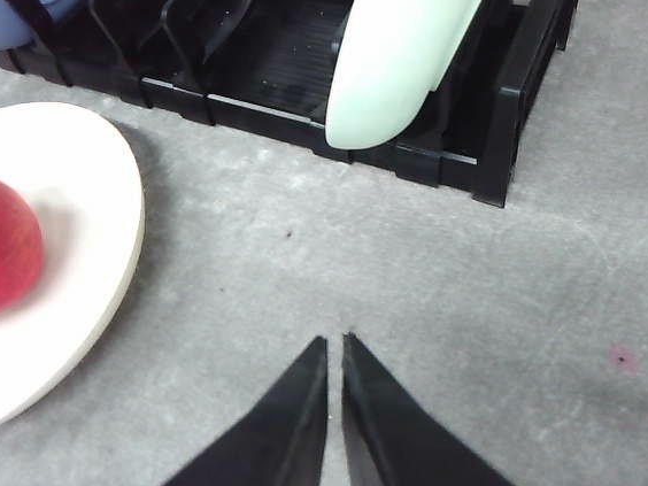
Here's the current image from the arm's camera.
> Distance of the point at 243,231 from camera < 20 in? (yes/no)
Yes
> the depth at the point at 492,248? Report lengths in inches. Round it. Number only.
9
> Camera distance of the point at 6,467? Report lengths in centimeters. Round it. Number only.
25
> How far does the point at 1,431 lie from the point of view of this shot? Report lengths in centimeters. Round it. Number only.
25
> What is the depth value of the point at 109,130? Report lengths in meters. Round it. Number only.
0.30
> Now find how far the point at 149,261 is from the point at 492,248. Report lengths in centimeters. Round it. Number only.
18
